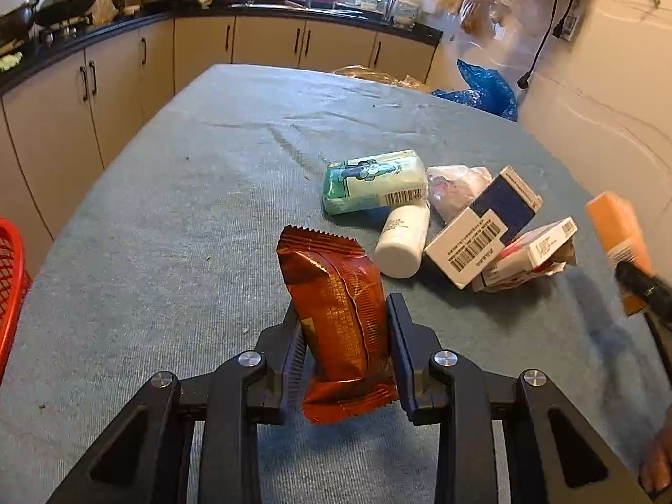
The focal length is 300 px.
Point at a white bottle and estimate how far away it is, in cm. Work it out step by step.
Location: (404, 241)
Opposite edges: (381, 231), (425, 243)
Size in the image = sqrt((425 - 381)^2 + (243 - 231)^2) = 46 px
Actual size: about 2.8 cm
Depth = focal length * actual size / size in the image = 300 * 2.8 / 46 = 18.3 cm
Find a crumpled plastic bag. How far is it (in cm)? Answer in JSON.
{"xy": [455, 188], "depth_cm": 21.6}
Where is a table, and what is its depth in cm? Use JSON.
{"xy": [180, 202], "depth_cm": 19.6}
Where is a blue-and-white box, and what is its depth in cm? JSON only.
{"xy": [484, 227], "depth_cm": 16.6}
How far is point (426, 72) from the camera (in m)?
1.472
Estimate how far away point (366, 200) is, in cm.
20.8
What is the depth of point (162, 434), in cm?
4.6
